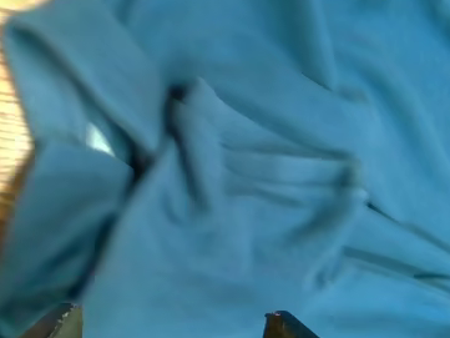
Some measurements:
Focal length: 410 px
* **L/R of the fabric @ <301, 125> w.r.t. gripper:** Right.
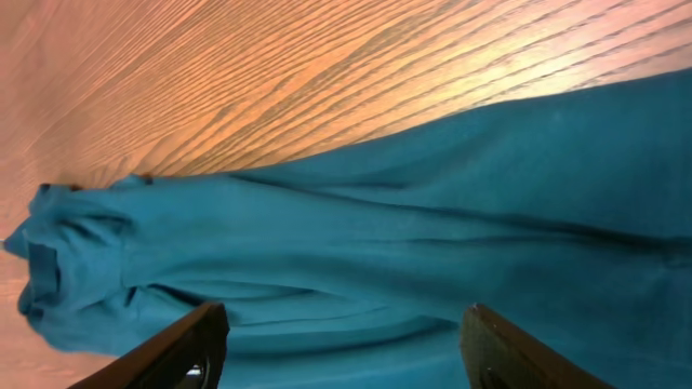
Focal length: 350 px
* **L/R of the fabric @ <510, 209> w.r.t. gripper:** Right.
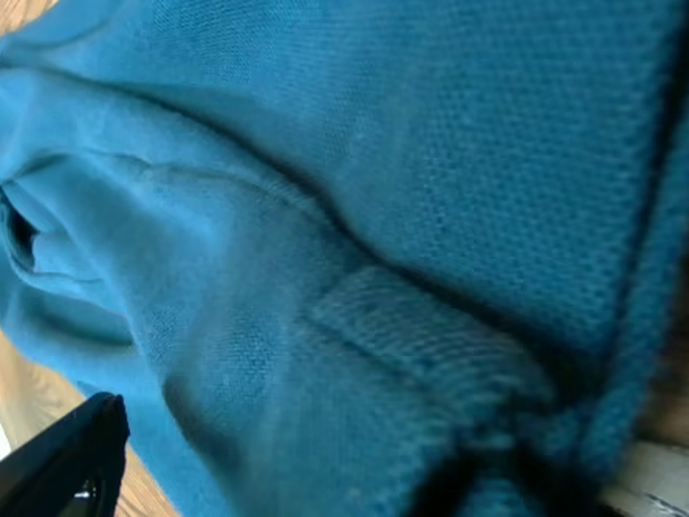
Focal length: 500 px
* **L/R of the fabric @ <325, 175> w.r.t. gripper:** Right.
